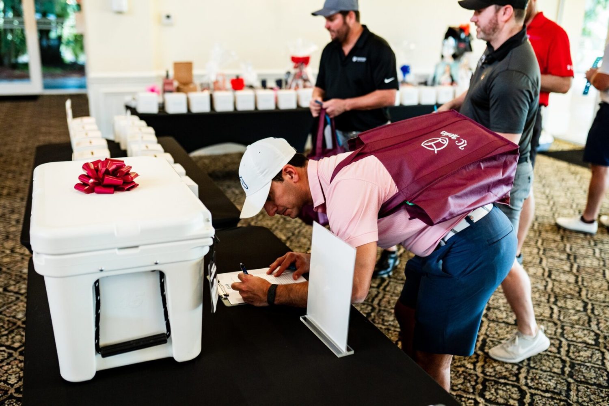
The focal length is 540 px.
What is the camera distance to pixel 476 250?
4.68 feet

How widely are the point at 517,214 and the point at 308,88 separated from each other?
2589 millimetres

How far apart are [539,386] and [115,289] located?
1.73 meters

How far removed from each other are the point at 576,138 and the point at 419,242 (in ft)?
19.9

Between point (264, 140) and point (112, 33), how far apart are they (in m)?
4.02

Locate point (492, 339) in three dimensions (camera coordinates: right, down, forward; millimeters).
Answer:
(831, 601, 2396)

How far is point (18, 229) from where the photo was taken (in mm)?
3586

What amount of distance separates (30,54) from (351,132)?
7.82m

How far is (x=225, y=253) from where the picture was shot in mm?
1713

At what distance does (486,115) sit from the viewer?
217 centimetres

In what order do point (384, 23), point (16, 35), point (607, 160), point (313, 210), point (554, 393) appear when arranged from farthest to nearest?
1. point (16, 35)
2. point (384, 23)
3. point (607, 160)
4. point (554, 393)
5. point (313, 210)

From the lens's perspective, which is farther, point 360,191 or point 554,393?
point 554,393

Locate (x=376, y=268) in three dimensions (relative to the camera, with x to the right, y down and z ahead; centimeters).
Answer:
(40, 36, 301)

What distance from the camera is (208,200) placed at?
2076 mm

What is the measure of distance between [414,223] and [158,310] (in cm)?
66

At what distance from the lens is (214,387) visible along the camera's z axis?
1074 mm

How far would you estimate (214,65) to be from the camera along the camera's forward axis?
443 cm

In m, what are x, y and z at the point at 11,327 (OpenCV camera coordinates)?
(-1.31, 0.56, 2.43)

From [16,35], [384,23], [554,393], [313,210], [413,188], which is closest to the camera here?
[413,188]

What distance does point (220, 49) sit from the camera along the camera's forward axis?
470 cm

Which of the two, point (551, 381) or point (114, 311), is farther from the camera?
point (551, 381)

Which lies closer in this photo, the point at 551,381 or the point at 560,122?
the point at 551,381

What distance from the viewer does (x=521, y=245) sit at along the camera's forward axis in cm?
301
